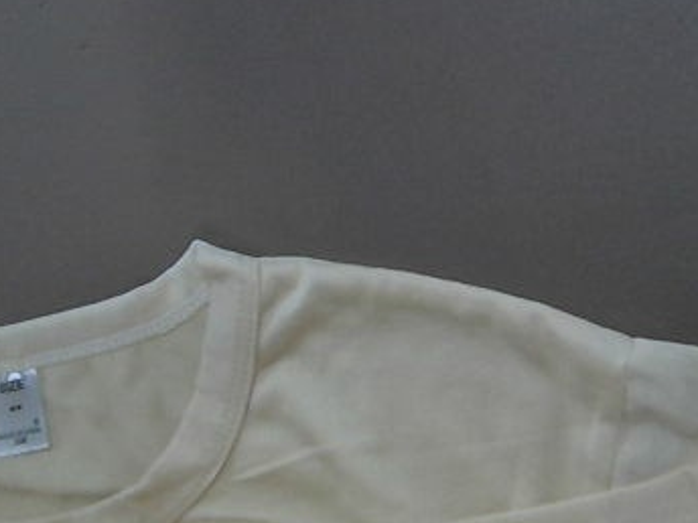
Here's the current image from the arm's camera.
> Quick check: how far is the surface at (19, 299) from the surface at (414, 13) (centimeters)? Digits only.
15.9
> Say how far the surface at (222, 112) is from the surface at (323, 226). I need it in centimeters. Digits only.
4.9
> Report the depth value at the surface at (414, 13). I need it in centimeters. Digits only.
27.2
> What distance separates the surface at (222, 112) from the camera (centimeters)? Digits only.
29.4
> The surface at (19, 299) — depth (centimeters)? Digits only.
32.0
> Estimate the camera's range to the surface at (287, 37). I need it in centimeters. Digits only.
28.6
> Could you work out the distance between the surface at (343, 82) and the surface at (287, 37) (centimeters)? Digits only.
2.3
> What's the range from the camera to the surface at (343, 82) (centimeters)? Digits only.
28.0
